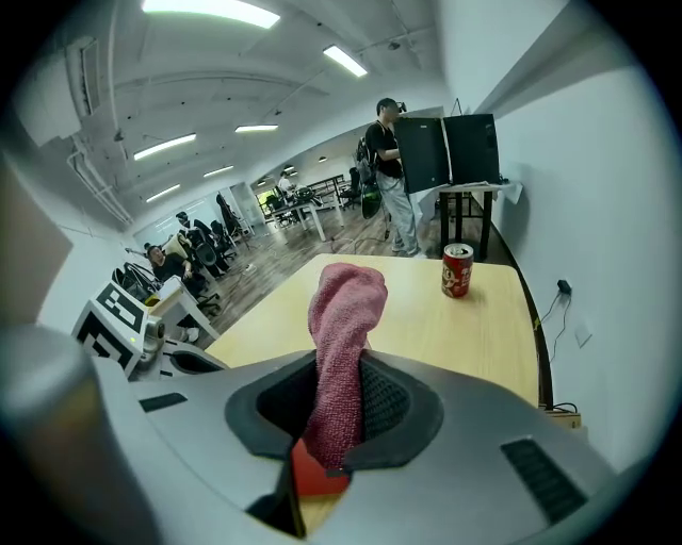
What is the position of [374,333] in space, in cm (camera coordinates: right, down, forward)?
(5.8, 10.9, 25.9)

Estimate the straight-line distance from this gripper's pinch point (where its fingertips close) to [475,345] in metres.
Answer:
0.22

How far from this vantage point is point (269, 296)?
0.47m

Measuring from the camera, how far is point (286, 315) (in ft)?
1.21

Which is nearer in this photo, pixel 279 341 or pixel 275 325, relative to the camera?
pixel 279 341

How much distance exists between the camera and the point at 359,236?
2.59 meters

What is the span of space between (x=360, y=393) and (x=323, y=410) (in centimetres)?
2.3

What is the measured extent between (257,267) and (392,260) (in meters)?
2.98

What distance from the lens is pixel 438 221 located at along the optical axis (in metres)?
2.20

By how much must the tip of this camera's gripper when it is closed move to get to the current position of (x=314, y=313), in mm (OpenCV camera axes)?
(-11, -21, 6)

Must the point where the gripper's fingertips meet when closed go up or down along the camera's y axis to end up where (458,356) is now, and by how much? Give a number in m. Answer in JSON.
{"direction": "down", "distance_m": 0.067}

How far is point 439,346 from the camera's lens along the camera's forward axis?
20.0 cm

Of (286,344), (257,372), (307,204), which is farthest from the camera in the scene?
(307,204)

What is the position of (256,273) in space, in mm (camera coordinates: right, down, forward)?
(-1477, 68, 2648)

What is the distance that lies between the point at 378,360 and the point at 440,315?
0.730 ft

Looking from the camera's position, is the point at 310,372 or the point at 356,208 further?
the point at 356,208

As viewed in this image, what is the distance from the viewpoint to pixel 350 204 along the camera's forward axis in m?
4.62

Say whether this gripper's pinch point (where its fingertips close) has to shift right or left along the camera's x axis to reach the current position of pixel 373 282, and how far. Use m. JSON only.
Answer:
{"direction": "right", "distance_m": 0.033}

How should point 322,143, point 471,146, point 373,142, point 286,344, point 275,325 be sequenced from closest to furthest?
point 286,344 < point 275,325 < point 471,146 < point 373,142 < point 322,143

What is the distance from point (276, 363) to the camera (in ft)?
0.26

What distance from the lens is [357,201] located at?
178.13 inches

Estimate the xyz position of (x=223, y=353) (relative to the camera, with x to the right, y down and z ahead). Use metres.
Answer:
(-0.276, 0.201, 0.305)

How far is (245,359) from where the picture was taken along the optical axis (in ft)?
0.92

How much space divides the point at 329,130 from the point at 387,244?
3783mm

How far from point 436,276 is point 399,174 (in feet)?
4.42

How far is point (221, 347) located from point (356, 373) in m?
0.42

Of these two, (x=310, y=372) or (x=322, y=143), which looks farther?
(x=322, y=143)
